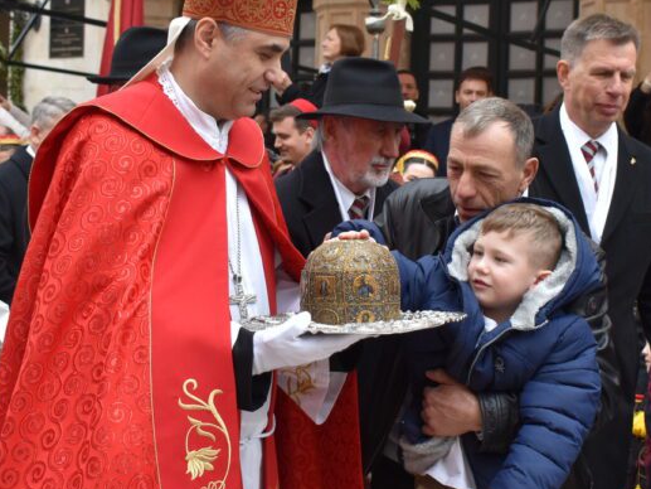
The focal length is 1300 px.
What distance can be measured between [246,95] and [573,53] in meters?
1.77

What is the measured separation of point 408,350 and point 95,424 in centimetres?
90

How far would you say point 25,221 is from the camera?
19.0 ft

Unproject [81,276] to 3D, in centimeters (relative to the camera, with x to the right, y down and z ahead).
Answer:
(-55, 7, 295)

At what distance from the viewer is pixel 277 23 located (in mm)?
3217

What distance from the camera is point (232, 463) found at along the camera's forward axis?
122 inches

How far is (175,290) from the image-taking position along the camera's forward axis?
302 cm

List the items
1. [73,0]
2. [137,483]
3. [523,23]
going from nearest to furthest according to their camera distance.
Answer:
[137,483] < [523,23] < [73,0]

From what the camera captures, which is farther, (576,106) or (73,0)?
(73,0)

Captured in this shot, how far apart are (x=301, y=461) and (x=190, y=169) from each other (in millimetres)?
873

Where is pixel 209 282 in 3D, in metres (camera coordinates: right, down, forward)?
(-0.27, 0.09, 3.08)

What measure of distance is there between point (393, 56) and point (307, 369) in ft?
12.4

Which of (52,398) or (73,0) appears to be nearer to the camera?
(52,398)

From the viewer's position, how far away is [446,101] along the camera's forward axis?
12653mm

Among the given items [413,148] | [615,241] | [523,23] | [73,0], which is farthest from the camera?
[73,0]

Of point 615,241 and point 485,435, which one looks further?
point 615,241

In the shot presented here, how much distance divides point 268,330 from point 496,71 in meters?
9.62

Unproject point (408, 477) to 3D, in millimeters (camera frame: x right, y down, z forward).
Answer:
(229, 637, 3597)

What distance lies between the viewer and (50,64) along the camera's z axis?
15.6 m

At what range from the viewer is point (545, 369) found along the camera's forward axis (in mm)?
3285

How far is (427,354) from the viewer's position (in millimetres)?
3369

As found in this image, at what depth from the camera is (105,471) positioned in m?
2.88

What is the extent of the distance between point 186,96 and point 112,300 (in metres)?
0.58
